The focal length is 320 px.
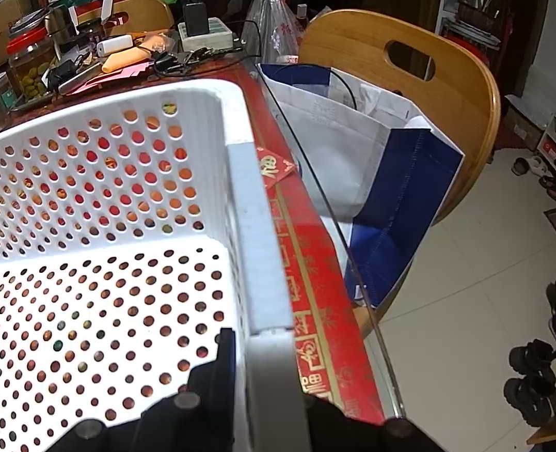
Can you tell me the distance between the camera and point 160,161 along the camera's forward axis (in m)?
0.185

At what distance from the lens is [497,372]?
2.789 feet

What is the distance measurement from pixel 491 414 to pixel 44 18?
1.598 metres

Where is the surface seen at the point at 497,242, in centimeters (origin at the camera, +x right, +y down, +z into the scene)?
(104.5, 4.6, 123.8)

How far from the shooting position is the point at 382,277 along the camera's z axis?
55.5 cm

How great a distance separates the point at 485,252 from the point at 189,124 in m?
1.423

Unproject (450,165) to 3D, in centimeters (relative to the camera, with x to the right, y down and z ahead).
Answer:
(22.8, -8.3, 37.1)

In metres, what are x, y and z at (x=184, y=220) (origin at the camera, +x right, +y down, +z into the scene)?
(-0.069, -0.004, 0.227)

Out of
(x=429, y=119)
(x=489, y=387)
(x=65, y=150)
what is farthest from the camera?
(x=489, y=387)

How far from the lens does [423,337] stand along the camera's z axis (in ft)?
3.113

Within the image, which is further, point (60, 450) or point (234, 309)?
point (234, 309)

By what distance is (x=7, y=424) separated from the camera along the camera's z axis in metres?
0.127

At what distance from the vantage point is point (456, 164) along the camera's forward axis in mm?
362

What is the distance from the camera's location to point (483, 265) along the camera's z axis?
1.148 metres

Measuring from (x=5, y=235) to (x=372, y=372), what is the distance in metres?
0.302

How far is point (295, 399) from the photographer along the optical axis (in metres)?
0.067

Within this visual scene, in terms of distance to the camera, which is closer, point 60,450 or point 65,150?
point 60,450

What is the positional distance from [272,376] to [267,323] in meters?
0.013

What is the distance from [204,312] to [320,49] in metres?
0.533

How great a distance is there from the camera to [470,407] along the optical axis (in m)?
0.778

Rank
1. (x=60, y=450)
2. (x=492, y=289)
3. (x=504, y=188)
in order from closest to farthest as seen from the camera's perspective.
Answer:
(x=60, y=450), (x=492, y=289), (x=504, y=188)

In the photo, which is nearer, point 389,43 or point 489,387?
point 389,43

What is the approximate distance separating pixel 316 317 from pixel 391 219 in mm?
335
